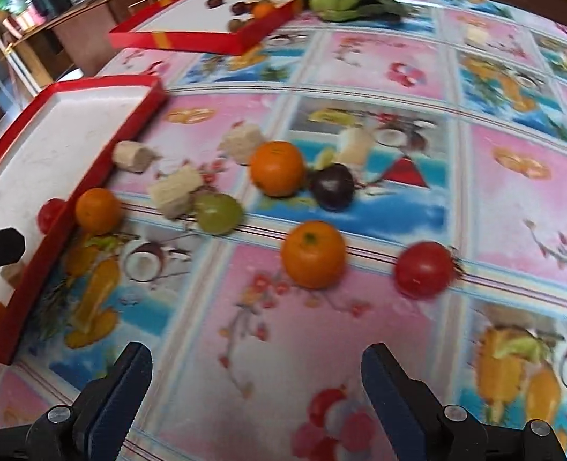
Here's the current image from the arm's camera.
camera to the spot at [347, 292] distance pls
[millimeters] Its depth is about 175 millimeters.
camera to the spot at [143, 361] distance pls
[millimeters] Its depth is about 94 millimeters.
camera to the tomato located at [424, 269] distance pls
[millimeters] Its depth is about 150 millimeters.
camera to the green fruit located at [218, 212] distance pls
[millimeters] Its depth is about 191 millimeters.
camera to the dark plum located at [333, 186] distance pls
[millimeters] Its depth is about 191 millimeters.
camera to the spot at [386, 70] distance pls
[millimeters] Its depth is about 282 millimeters.
